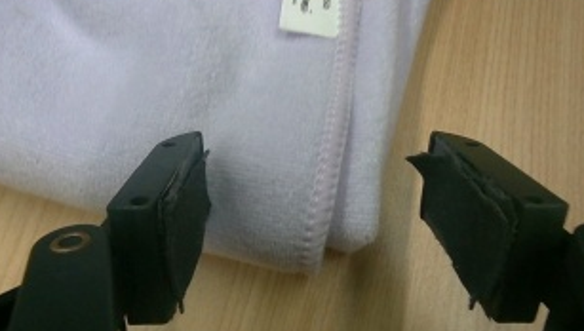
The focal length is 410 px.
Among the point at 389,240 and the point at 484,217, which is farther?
the point at 389,240

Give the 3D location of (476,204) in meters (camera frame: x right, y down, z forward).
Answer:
(0.036, 0.008, 0.081)

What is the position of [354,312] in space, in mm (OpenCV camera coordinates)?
(19, 44, 122)

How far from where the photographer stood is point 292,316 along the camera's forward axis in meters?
0.123

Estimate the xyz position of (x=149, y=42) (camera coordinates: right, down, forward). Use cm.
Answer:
(-4.6, -3.9, 13.1)

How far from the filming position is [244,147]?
0.377 feet

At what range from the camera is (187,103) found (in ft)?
0.402

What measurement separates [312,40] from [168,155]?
0.199ft

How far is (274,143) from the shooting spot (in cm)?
11.5

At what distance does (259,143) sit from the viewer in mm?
115

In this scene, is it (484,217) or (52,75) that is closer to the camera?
(484,217)

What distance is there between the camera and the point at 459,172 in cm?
8.7

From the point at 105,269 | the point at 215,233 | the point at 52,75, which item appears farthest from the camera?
the point at 52,75

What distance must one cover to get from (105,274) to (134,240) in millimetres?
11

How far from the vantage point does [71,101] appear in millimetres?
125

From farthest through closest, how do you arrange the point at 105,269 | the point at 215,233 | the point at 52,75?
the point at 52,75 → the point at 215,233 → the point at 105,269

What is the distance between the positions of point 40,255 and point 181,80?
7.2 centimetres

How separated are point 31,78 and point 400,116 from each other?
12.2cm

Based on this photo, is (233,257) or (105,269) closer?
(105,269)

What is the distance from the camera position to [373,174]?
118mm

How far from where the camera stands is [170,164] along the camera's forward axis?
87 mm

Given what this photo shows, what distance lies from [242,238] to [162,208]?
1.45 inches

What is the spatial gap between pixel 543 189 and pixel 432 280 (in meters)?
0.059
